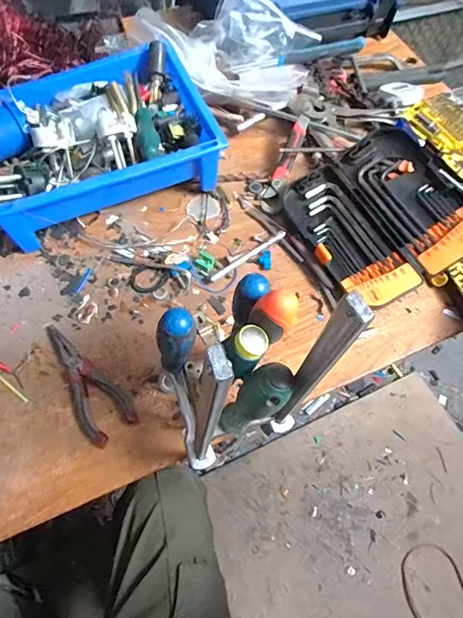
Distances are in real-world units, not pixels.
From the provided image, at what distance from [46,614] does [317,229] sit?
1.055 meters

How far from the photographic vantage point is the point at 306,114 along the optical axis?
0.623m

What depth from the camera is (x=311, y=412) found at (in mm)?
1207

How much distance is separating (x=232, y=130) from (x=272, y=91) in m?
0.088

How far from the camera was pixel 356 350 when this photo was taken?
0.507 metres

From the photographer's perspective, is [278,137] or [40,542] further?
[40,542]

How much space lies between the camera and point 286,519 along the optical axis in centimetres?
105.8

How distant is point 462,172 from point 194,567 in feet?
2.257

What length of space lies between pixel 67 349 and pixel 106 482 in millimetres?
159

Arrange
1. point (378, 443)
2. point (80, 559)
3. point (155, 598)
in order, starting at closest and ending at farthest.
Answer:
point (155, 598) → point (80, 559) → point (378, 443)

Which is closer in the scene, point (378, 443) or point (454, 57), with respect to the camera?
point (378, 443)

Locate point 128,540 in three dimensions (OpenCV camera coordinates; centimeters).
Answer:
(-14.6, 32.9, 57.3)

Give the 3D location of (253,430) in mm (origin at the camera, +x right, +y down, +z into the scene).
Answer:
(65, 361, 1199)

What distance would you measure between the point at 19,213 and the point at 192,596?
0.526 metres

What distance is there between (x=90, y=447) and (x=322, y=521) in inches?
32.95

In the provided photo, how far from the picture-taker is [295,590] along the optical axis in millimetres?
985

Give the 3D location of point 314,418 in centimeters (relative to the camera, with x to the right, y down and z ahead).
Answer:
(24.5, 32.4, 119.4)

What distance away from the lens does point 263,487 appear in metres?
1.087

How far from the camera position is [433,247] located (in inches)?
20.72

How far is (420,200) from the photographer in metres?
0.552

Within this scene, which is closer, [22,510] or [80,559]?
[22,510]

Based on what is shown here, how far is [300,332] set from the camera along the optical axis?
0.514 metres

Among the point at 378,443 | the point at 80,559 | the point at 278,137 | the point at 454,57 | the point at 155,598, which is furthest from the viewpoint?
the point at 454,57
